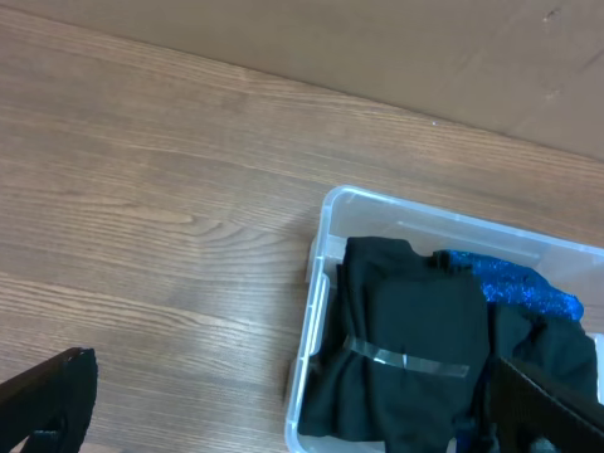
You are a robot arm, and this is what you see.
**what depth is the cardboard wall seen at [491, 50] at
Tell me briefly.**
54.1 centimetres from the camera.

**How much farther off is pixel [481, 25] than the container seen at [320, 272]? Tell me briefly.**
by 8.8 centimetres

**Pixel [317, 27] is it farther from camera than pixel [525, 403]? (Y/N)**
Y

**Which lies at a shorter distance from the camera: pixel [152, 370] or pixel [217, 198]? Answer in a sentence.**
Pretty sure it's pixel [152, 370].

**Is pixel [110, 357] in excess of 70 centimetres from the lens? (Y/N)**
N

